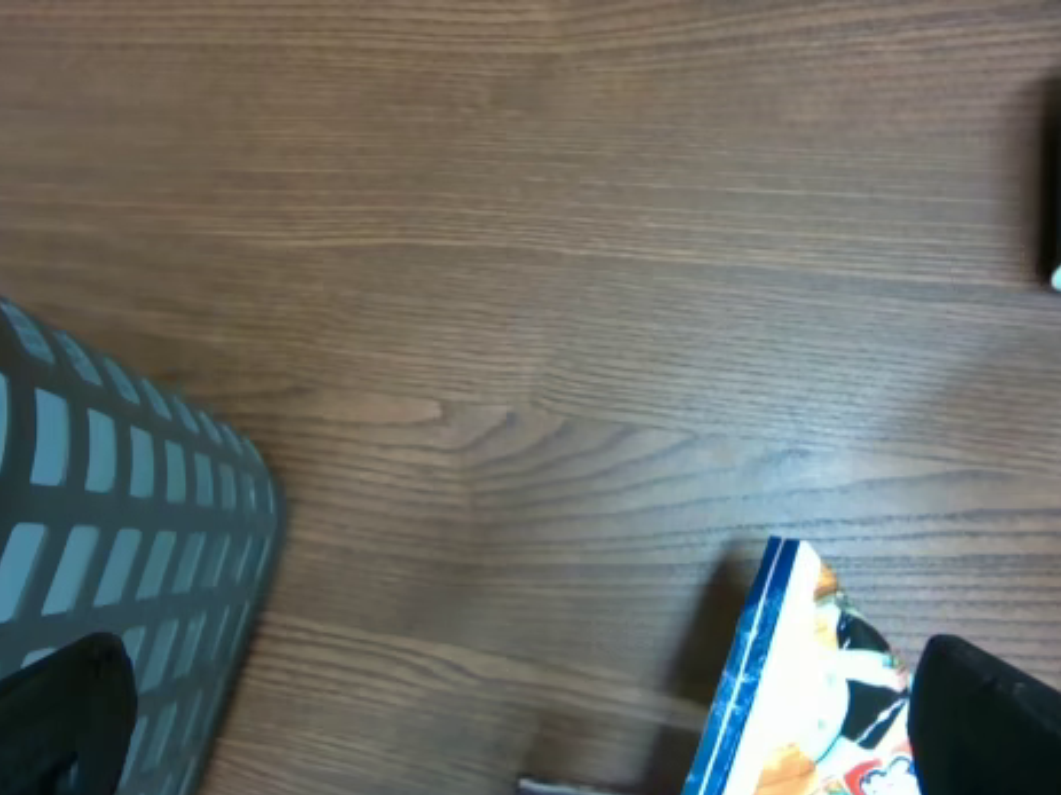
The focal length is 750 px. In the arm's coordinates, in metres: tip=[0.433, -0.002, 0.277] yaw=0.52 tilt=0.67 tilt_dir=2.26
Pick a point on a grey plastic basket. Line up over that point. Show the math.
Grey plastic basket: at (26, 507)
Spot straight below the gripper: (576, 598)
Offset right in the picture ~ -0.130 m
Offset up in the picture ~ 0.027 m
Picture right, in the arm's axes = (cos(yaw), sin(yaw)) = (cos(0.52), sin(0.52)) = (0.868, 0.497)
Picture up, in the arm's axes = (-sin(yaw), cos(yaw)) = (-0.497, 0.868)
Move = offset right * picture right + offset up * picture up = -0.130 * (0.868, 0.497) + 0.027 * (-0.497, 0.868) = (-0.126, -0.041) m
Target = tip + move = (0.433, -0.002) + (-0.126, -0.041) = (0.307, -0.043) m
Length of the move = sqrt((-0.126)**2 + (-0.041)**2) = 0.133 m
Lined up already (within 0.02 m)? 0.133 >= 0.02, so no
